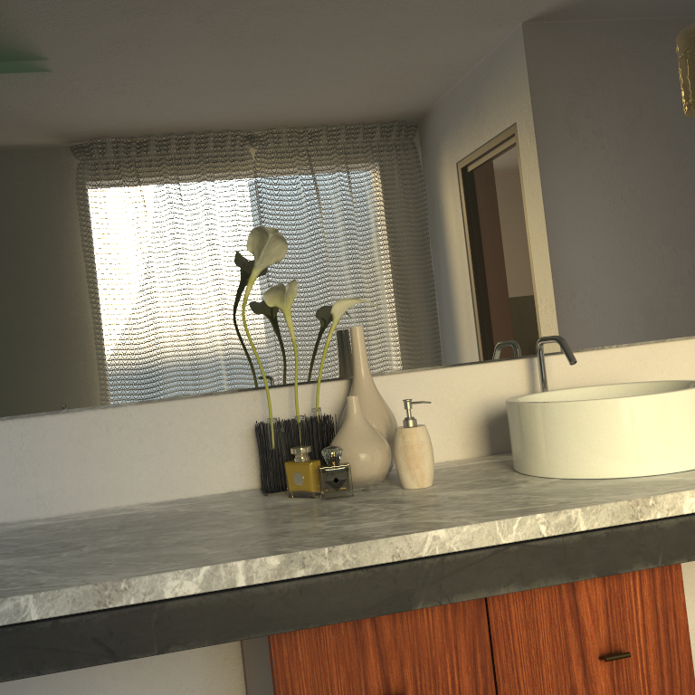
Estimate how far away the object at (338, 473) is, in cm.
141.4
